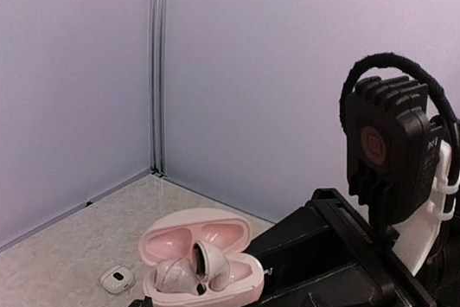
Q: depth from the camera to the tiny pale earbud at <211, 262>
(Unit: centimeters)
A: 10.5
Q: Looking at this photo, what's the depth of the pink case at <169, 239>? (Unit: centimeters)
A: 12.1
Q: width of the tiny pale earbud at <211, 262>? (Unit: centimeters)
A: 1.2
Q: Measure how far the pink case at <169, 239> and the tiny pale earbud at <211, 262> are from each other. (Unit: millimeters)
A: 24
